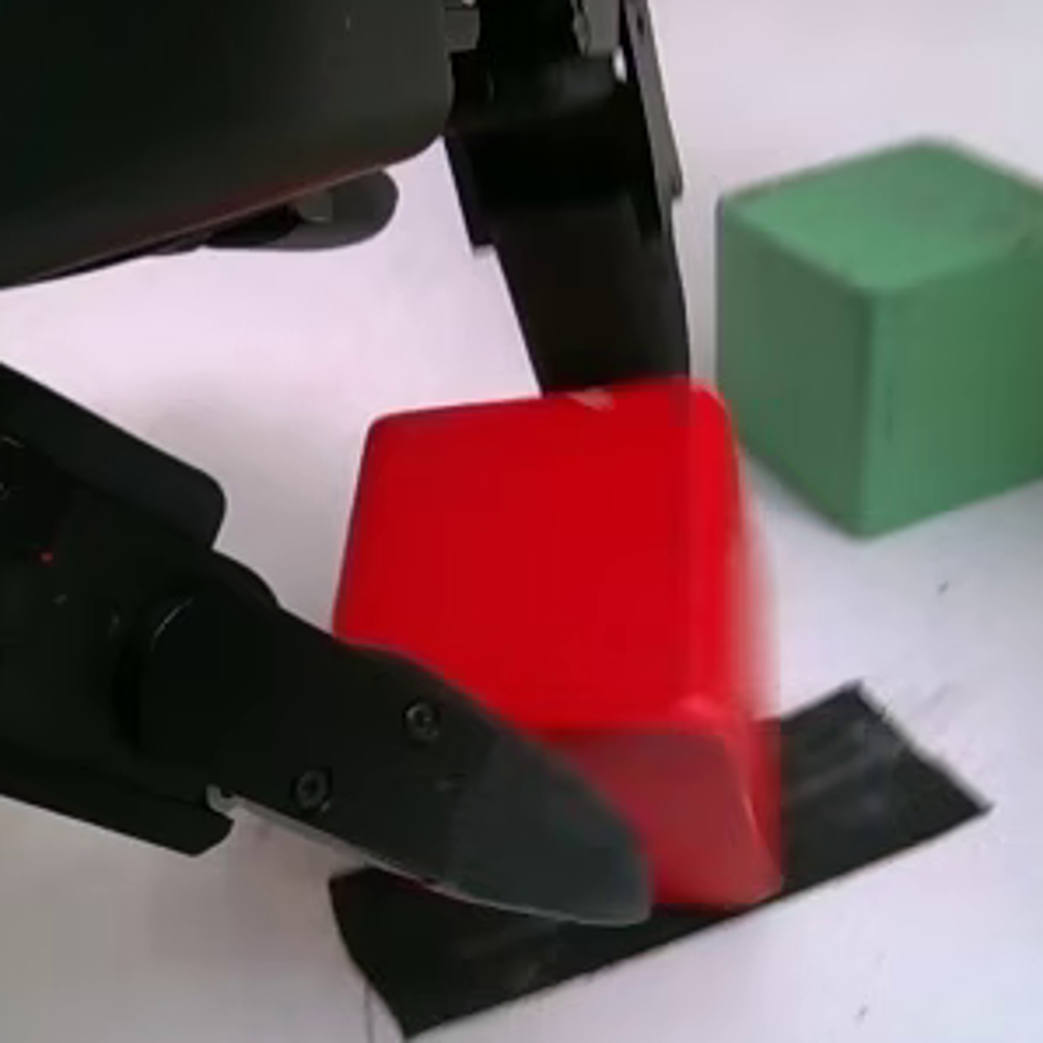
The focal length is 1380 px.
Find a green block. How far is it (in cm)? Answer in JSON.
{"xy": [911, 288], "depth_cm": 18.0}
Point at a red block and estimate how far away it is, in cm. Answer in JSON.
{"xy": [624, 666], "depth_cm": 13.1}
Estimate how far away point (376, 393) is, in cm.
24.1
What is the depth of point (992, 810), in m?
0.17
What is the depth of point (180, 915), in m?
0.17
